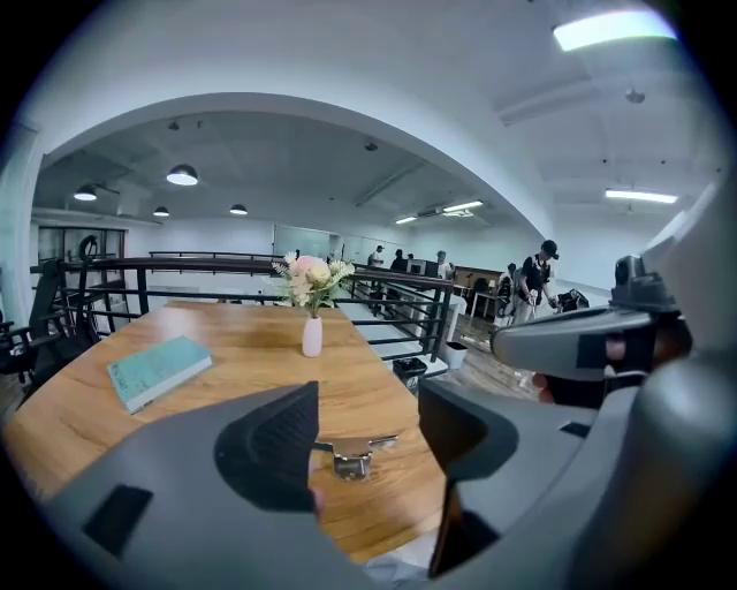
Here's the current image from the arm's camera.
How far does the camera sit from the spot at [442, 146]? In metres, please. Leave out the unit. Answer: 1.170
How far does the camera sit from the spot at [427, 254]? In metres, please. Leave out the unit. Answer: 5.319
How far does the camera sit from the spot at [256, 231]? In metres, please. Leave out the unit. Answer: 4.726
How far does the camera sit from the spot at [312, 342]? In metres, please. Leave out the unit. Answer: 0.478
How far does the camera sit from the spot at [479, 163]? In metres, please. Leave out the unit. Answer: 1.390
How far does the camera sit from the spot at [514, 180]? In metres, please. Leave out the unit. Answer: 1.734
